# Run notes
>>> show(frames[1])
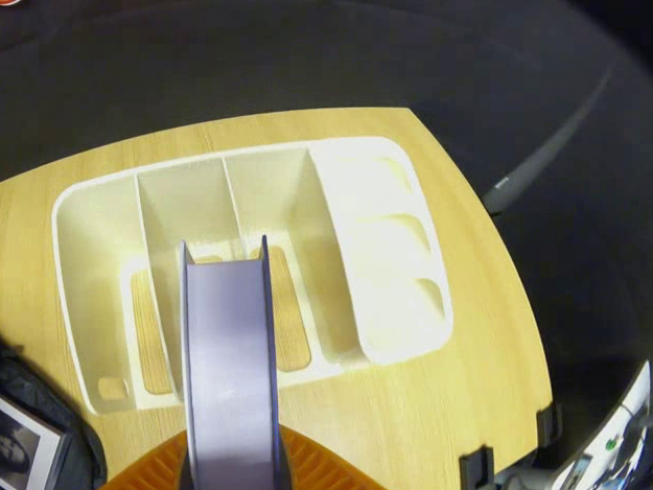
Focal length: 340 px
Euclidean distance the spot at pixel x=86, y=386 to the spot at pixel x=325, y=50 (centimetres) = 58.9
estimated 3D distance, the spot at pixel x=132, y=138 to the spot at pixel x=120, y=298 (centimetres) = 33.6
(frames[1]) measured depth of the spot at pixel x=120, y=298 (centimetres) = 35.7
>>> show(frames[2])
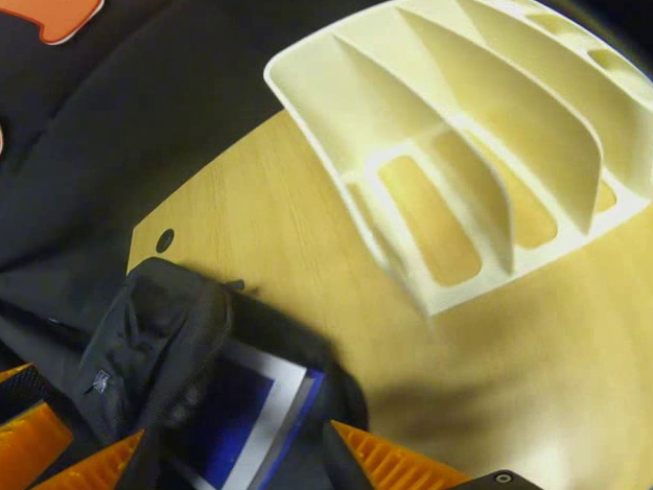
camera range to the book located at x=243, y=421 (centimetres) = 26.3
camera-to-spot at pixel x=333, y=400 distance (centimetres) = 25.2
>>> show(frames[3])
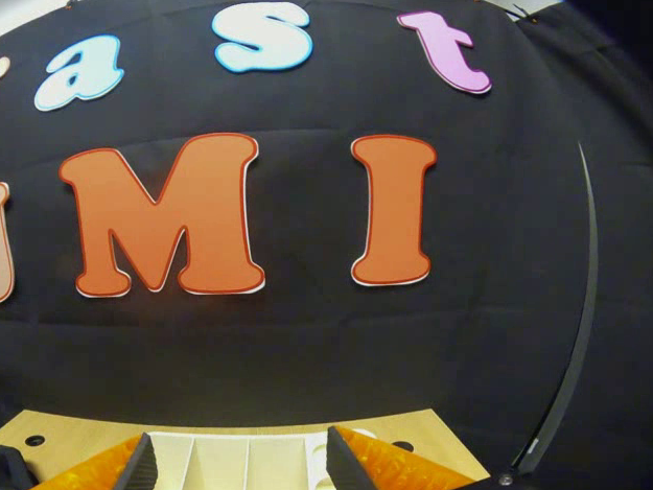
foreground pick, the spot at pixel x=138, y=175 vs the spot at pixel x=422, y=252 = spot at pixel x=138, y=175
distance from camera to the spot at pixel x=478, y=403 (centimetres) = 78.6
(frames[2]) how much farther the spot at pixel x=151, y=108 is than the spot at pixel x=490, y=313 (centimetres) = 19.8
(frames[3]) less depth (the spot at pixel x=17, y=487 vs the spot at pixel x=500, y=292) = spot at pixel x=17, y=487
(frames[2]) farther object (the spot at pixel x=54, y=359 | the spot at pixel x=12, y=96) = spot at pixel x=54, y=359
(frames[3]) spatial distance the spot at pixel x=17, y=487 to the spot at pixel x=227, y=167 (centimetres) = 76.8
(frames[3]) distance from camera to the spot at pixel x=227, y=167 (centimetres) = 55.4
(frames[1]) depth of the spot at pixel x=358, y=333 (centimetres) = 26.6
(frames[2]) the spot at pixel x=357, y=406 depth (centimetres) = 27.1
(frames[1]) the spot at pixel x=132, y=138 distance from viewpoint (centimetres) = 49.2
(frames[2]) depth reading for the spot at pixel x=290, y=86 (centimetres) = 28.5
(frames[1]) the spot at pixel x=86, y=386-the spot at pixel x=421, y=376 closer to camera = spot at pixel x=86, y=386
